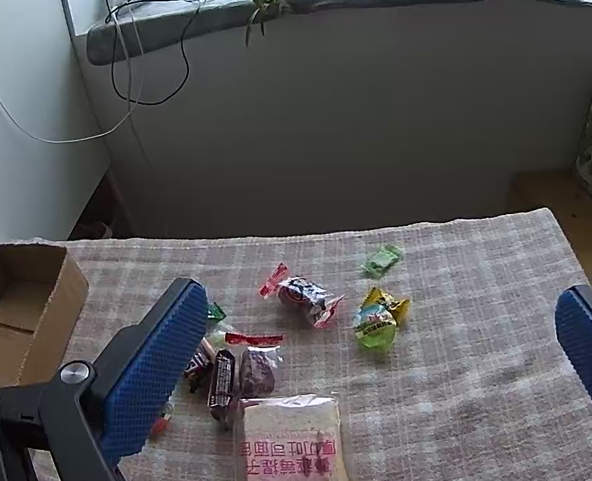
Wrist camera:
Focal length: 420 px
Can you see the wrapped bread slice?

Yes.

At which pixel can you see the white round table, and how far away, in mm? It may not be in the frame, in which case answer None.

None

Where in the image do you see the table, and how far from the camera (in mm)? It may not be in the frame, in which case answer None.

479,404, 330 mm

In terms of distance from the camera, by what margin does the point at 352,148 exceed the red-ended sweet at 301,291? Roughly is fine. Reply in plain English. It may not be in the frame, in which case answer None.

About 437 mm further away.

